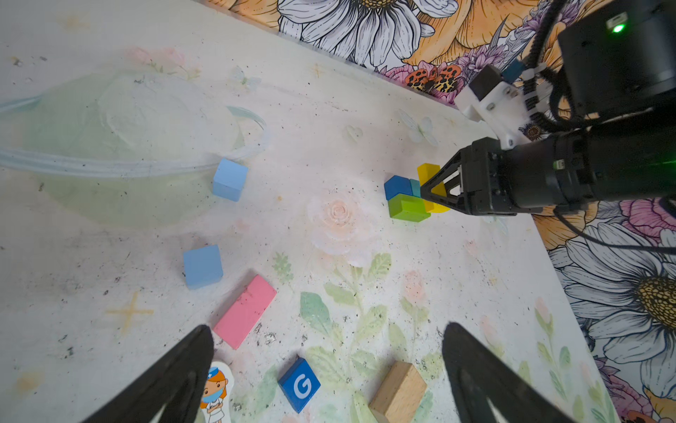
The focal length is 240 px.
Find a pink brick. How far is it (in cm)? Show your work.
Position in the image: (245, 311)
Edge pixels: (234, 302), (258, 321)
Size in pixels = √((258 - 234)² + (321 - 302)²) = 31 px
Real size ≈ 2.9 cm
Depth = focal length · real size / size in pixels = 240 · 2.9 / 31 = 22.5 cm
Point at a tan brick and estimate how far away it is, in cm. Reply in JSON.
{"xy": [399, 391], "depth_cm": 25.4}
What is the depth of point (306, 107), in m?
0.397
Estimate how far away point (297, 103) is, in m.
0.392
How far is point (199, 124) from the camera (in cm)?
30.2
